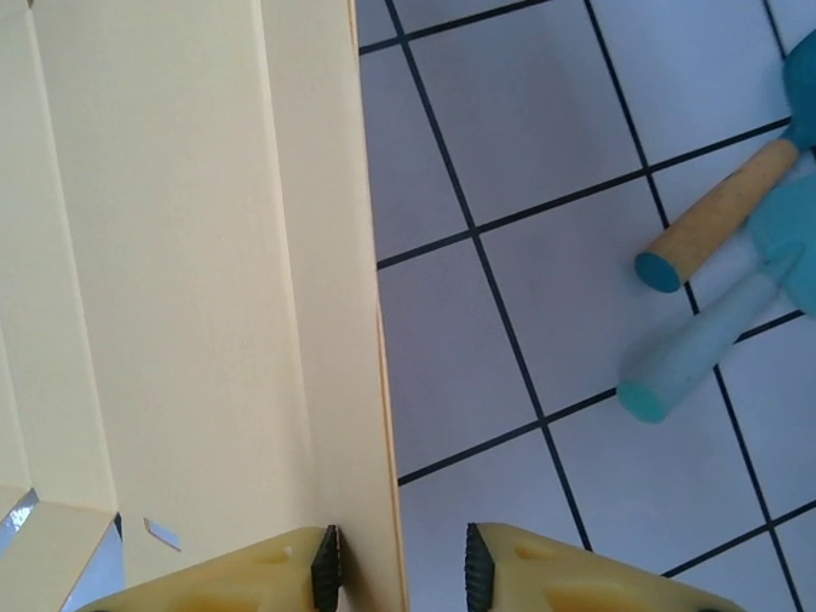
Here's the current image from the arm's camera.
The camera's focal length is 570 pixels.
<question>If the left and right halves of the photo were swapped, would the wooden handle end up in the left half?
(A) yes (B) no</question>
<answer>(A) yes</answer>
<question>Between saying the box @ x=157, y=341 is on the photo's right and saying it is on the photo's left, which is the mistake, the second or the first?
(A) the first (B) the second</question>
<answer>(A) the first</answer>
